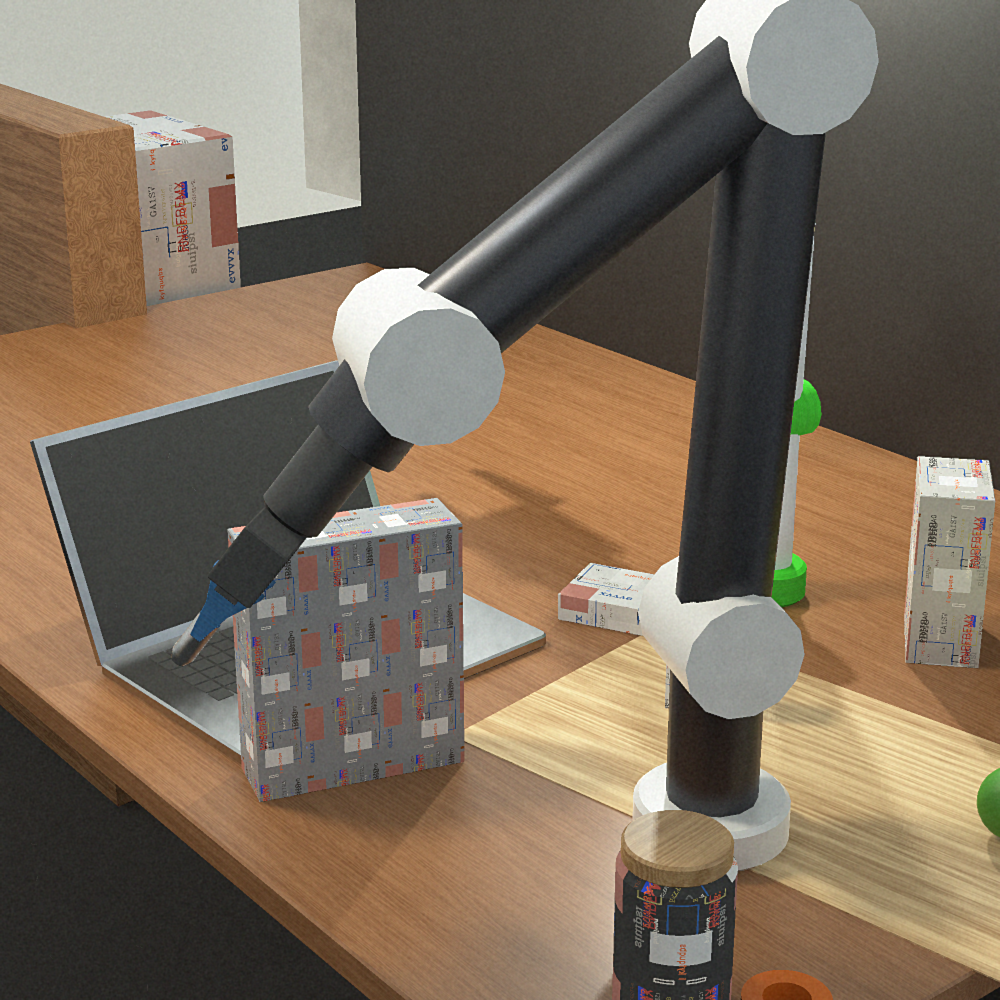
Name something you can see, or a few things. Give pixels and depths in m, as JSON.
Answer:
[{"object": "box", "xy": [355, 654], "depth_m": 1.501}]

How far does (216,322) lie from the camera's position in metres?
2.716

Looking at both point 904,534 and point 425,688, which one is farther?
point 904,534

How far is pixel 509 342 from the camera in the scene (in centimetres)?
123.7

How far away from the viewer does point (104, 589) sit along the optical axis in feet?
5.656

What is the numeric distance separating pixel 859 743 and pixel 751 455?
38.3 cm

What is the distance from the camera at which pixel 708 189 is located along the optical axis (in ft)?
7.784

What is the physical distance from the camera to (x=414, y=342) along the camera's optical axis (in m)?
1.188

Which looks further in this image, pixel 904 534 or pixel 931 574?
pixel 904 534

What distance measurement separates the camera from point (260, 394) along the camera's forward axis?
184.9cm

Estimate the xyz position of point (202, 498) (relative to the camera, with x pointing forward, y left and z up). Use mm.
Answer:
(1796, 277, 1)

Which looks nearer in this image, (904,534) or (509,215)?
(509,215)

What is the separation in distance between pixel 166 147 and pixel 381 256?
0.390 m

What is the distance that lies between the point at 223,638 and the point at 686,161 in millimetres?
733

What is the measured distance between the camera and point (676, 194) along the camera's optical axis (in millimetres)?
1233

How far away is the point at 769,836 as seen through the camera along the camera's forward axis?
142.1 cm

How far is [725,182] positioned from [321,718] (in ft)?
1.748

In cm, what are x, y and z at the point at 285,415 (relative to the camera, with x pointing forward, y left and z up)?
(186.3, 20.7, 8.2)
